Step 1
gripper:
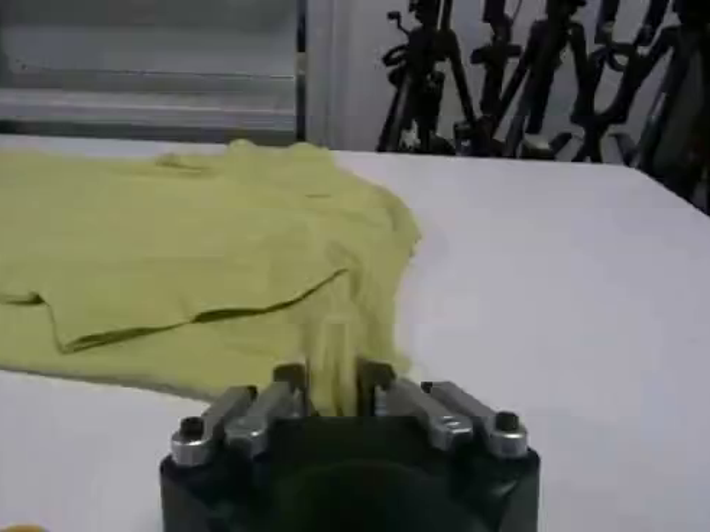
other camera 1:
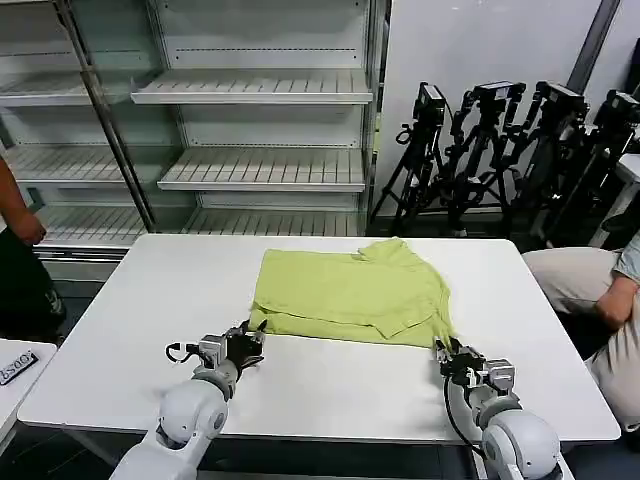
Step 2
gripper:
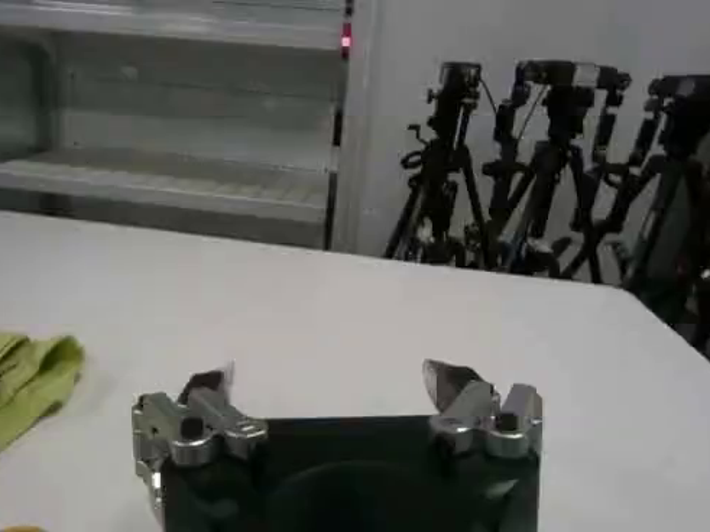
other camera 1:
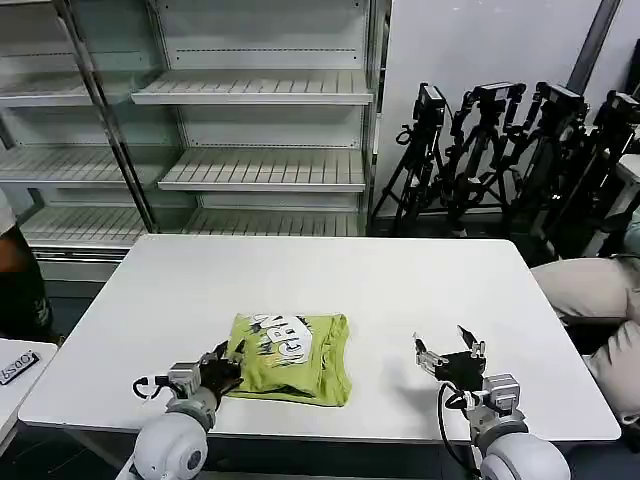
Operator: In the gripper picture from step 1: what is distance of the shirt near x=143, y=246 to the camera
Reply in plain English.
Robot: Depth: 32.7 cm.
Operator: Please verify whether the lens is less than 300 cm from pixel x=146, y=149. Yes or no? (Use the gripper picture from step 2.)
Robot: yes
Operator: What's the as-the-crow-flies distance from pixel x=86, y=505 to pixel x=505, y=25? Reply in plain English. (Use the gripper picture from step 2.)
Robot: Straight line: 154.5 cm.
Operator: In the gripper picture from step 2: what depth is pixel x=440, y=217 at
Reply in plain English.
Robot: 108.5 cm from the camera.
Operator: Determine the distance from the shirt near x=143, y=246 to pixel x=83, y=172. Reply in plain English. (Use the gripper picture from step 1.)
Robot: Close to 18.9 cm.
